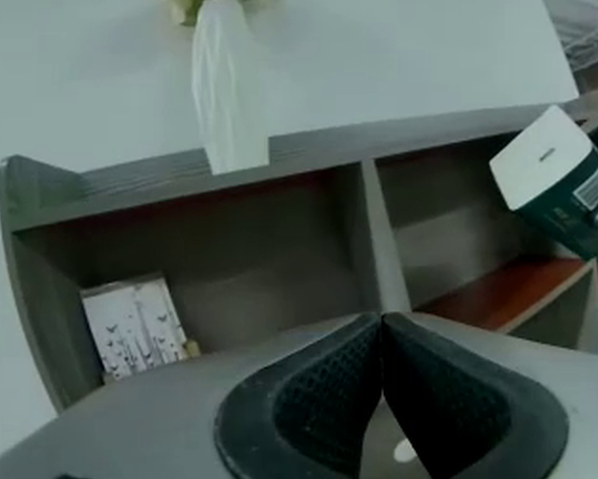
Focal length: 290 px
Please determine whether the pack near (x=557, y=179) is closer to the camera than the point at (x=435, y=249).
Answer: yes
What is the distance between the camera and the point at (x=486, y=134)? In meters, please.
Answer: 0.256 m
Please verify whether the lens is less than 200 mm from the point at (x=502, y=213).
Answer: no
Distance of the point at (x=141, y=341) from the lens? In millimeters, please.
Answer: 307 mm
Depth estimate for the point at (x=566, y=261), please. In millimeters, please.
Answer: 323 mm
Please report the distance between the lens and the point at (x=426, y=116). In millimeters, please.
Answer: 381 mm
